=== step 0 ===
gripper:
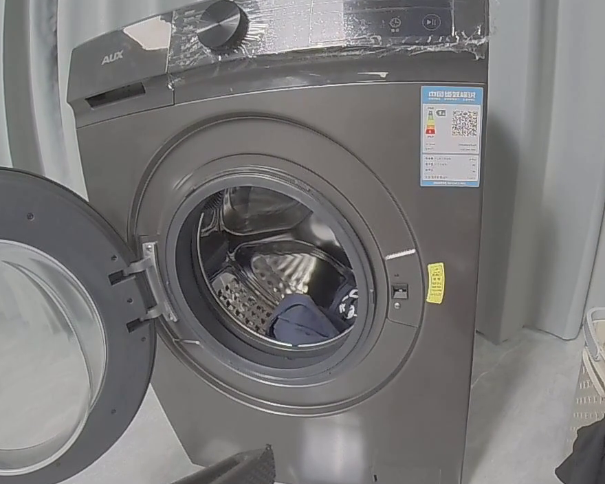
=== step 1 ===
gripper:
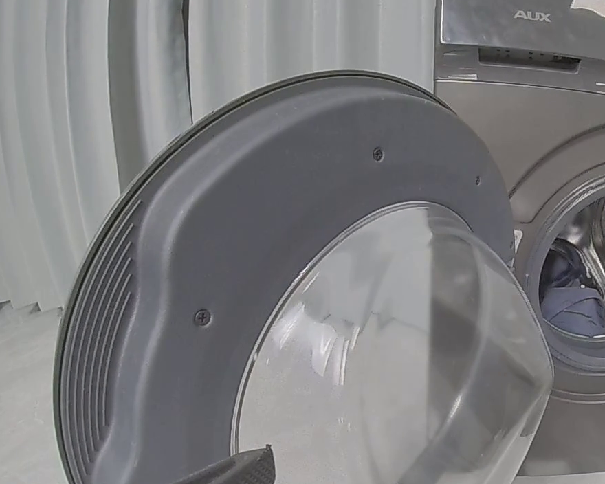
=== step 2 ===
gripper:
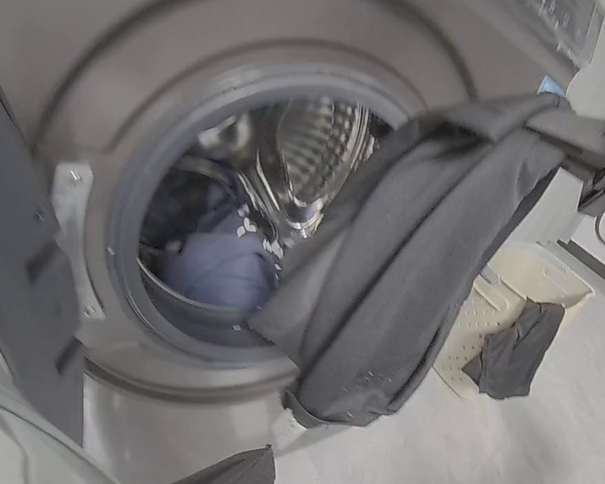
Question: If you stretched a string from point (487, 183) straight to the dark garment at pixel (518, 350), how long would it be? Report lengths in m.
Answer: 0.607 m

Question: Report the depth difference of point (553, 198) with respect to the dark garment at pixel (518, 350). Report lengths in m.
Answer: 1.015 m

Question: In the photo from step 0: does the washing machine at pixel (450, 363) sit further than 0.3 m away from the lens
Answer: yep

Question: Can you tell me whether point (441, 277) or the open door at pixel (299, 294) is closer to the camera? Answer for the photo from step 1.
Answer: the open door at pixel (299, 294)

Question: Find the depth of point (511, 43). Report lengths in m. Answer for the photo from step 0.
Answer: 0.720 m

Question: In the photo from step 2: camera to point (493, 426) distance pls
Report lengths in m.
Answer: 0.724 m

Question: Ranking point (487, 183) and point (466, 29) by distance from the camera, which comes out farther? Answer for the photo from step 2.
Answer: point (466, 29)

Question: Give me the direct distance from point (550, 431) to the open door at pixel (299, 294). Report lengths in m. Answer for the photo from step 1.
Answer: 0.584 m

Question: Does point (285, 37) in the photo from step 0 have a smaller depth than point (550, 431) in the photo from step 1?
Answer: yep

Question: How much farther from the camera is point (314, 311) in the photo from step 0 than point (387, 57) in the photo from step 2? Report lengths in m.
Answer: 0.365 m

